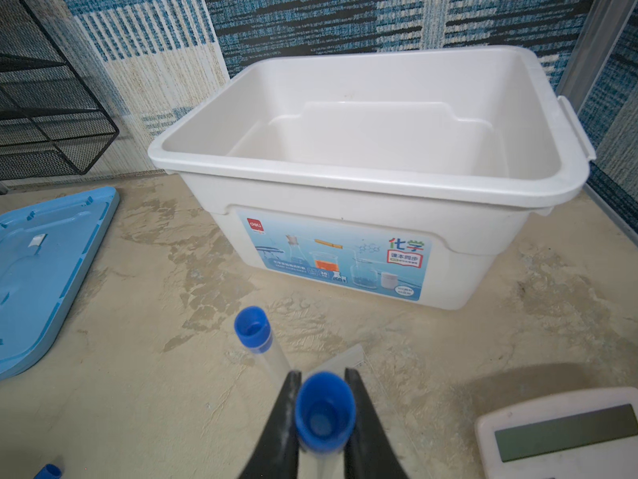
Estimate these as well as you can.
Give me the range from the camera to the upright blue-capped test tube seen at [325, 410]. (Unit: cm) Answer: 7.4 cm
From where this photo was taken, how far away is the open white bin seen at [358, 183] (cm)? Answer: 17.2 cm
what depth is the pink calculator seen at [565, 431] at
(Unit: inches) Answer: 7.2 in
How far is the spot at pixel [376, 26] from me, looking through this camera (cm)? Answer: 40.7 cm
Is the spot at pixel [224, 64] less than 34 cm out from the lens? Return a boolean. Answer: false
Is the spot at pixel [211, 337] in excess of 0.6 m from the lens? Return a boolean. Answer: false
